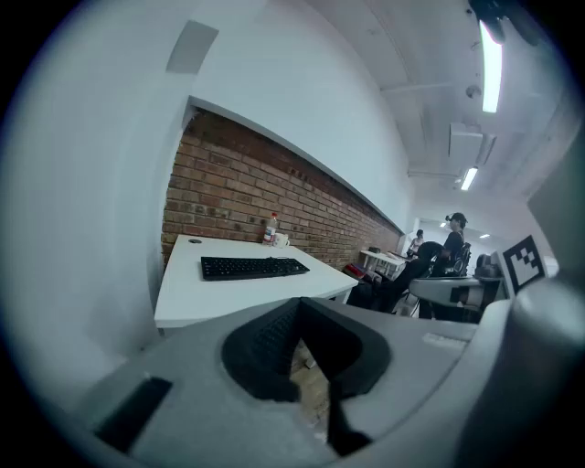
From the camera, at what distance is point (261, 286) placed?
42.4 cm

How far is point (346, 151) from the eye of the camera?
1.041 metres

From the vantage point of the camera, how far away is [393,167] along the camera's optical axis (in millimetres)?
1842

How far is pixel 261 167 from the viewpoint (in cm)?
81.8

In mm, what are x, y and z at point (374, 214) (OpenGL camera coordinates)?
(1243, 297, -2051)

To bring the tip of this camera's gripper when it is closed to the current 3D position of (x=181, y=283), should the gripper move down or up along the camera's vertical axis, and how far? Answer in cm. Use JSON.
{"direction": "down", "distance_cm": 8.3}

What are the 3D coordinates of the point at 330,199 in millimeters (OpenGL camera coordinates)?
(322, 319, -1292)

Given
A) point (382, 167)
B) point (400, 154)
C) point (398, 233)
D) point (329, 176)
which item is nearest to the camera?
point (329, 176)

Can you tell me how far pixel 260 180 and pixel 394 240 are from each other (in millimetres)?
4020

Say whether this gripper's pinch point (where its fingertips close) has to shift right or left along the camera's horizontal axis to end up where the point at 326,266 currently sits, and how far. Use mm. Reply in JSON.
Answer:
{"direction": "right", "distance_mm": 175}

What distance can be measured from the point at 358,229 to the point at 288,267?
60.64 inches

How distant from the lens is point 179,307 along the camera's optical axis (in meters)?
0.222

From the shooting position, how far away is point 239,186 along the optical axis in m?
0.766

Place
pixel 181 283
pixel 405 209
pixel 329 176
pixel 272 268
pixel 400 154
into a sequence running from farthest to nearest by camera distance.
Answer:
pixel 405 209, pixel 400 154, pixel 329 176, pixel 272 268, pixel 181 283

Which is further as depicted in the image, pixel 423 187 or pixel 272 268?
pixel 423 187

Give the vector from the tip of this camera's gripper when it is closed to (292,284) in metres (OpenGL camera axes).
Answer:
(-0.026, -0.139, -0.383)

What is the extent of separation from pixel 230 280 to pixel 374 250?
242.0 cm

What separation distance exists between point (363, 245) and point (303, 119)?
74.76 inches

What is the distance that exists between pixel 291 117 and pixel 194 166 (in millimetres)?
601

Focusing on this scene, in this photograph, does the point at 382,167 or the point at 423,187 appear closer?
the point at 382,167

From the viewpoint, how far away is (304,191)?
1.075 metres

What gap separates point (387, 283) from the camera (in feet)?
3.293

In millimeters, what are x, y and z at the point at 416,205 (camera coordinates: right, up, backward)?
(3666, 849, -3443)

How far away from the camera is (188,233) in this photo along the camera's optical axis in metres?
0.647

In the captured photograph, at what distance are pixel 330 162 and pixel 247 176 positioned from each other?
615 mm

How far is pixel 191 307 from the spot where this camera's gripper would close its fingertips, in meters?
0.293

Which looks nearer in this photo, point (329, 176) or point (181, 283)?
point (181, 283)
